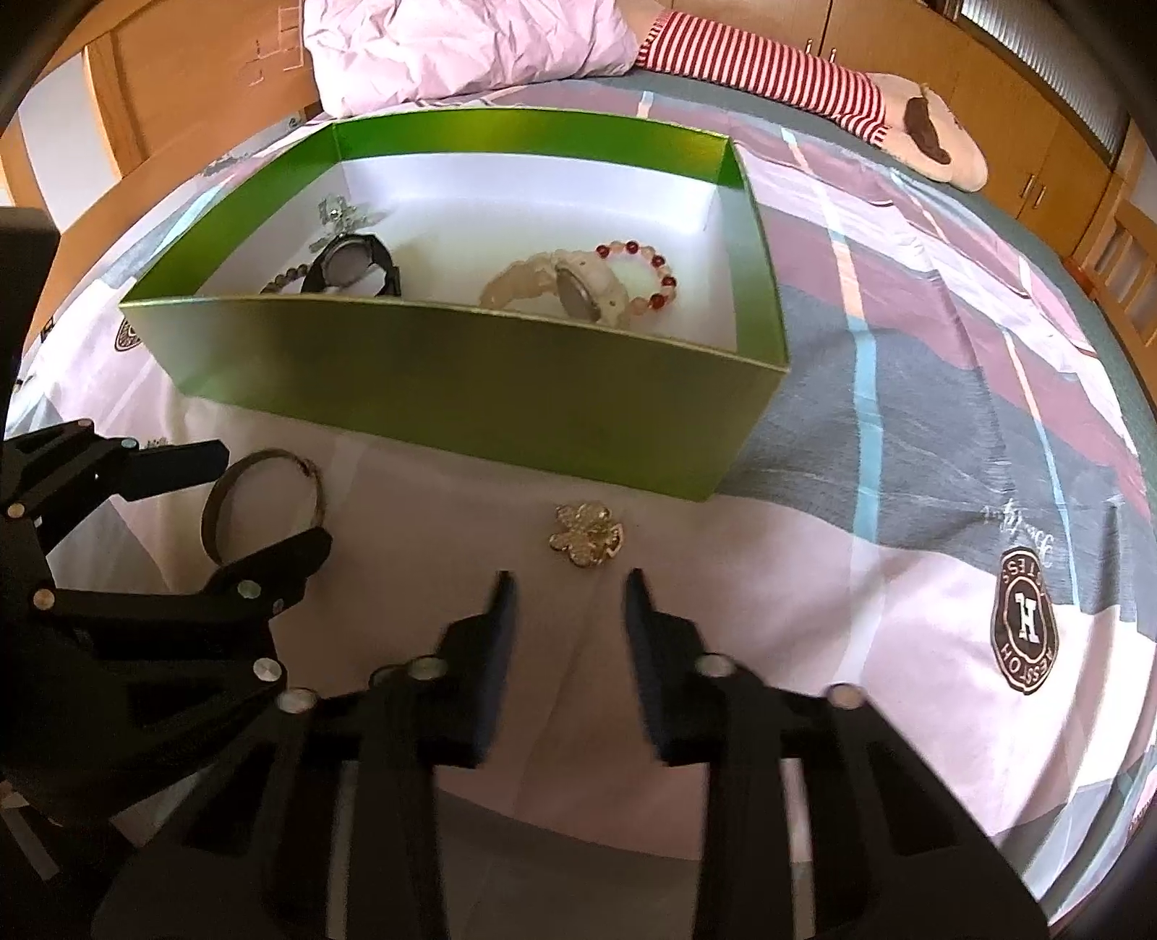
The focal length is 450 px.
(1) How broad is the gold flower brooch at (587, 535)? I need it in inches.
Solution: About 1.0 in.
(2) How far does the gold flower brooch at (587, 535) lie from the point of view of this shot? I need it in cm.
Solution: About 14.7 cm.
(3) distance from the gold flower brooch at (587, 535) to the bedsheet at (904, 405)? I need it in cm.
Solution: About 18.7 cm.
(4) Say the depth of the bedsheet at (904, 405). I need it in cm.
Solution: About 18.9 cm.
